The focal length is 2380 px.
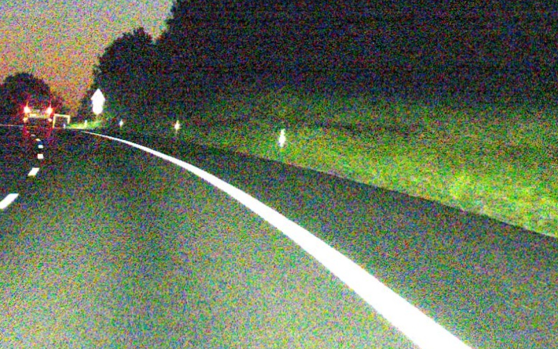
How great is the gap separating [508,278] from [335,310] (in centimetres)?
366

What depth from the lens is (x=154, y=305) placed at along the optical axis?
60.2ft

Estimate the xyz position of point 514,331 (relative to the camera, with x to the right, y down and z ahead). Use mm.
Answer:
(1608, 1067, 16333)

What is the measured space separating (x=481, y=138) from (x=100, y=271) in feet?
91.3

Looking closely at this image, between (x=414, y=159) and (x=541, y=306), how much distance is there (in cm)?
3174

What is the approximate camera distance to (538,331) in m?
16.3

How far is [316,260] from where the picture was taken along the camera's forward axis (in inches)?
943

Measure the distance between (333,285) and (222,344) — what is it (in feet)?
16.2

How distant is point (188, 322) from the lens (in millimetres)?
16829

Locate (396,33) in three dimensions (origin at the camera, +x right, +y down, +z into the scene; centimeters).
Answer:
(393, -467, 7979)

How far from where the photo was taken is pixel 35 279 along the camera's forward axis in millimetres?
20835

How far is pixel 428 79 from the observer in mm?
70609

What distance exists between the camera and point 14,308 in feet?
59.0

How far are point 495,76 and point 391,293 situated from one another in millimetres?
39016

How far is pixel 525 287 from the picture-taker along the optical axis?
20.4m

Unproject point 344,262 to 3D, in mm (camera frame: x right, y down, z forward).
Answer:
(643, 857, 23315)

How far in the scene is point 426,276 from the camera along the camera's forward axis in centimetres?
2151
